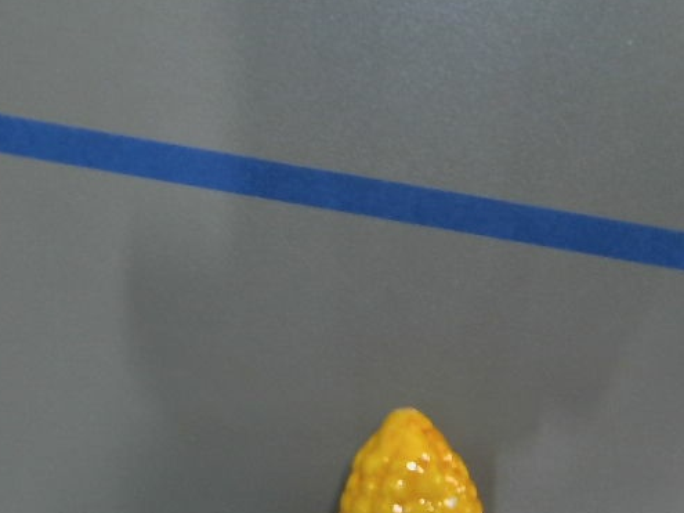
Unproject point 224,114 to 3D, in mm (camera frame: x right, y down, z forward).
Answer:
(-31, -37, 168)

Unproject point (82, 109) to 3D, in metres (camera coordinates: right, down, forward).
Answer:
(-0.069, -0.039, 0.170)

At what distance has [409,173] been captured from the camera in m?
0.17

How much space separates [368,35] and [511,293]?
78 millimetres

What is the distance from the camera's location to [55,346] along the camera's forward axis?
17.7 centimetres

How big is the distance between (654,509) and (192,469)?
5.06 inches

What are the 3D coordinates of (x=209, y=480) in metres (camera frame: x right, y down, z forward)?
(-0.037, 0.063, 0.179)

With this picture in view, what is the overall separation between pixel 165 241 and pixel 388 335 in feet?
0.21

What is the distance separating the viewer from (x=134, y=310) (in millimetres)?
175

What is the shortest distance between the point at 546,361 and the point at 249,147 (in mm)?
98

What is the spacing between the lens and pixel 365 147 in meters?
0.17

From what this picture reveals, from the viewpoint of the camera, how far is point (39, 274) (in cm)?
17.5

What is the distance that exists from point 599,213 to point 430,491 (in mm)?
84

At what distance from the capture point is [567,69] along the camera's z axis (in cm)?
16.4

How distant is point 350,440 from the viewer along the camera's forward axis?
0.578 feet

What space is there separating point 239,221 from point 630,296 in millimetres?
107

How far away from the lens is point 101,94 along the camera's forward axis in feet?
0.56

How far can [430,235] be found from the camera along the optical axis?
0.556 ft
